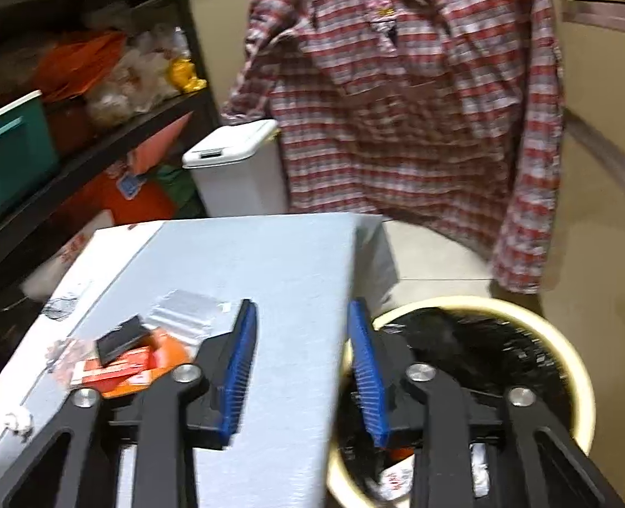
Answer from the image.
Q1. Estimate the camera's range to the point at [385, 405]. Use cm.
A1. 7 cm

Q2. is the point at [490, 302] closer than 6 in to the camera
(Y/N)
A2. N

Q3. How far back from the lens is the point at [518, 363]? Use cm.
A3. 33 cm

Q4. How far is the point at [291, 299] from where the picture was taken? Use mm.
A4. 389 mm

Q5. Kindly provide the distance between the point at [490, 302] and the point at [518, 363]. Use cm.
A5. 8 cm

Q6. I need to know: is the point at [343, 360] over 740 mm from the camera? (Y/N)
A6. N

